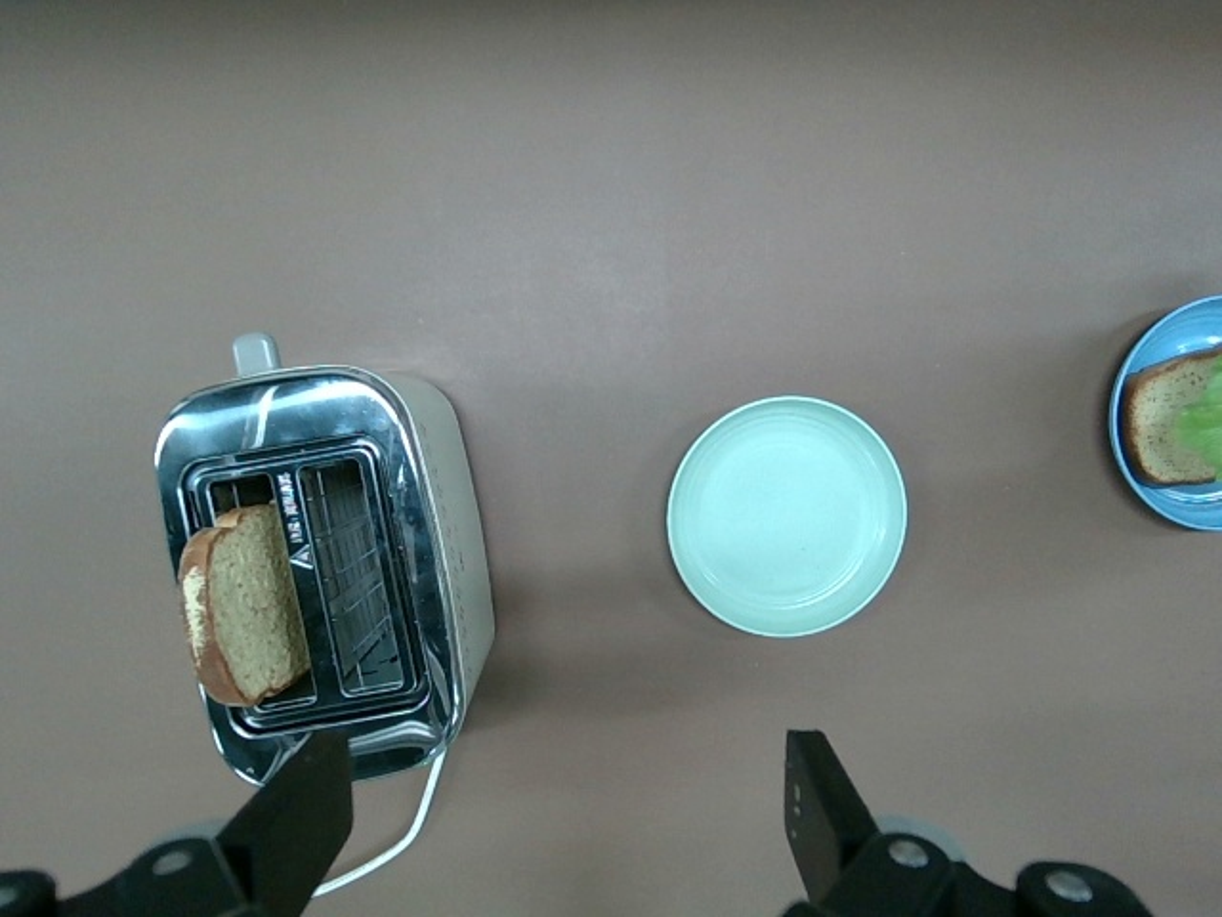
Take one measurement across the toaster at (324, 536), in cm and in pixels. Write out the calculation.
Actual size ≈ 24.5 cm
Opposite edges: (296, 367), (364, 776)
Size in the image = √((364 - 296)² + (776 - 367)²) = 415 px
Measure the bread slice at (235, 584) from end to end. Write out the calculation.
Actual size ≈ 10.4 cm
Opposite edges: (221, 517), (260, 700)
Size in the image = √((260 - 221)² + (700 - 517)²) = 187 px
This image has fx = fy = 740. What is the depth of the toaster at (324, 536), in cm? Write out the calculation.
Distance from the camera = focal length × actual size / size in the image = 740 × 24.5 / 415 = 43.7 cm
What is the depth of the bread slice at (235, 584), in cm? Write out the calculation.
Distance from the camera = focal length × actual size / size in the image = 740 × 10.4 / 187 = 41.2 cm
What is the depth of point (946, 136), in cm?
60.4
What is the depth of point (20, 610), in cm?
60.3
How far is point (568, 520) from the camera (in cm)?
61.8
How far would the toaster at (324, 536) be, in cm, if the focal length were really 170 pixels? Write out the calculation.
Distance from the camera = focal length × actual size / size in the image = 170 × 24.5 / 415 = 10.0 cm
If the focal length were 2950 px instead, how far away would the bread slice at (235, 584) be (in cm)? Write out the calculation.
Distance from the camera = focal length × actual size / size in the image = 2950 × 10.4 / 187 = 164.1 cm
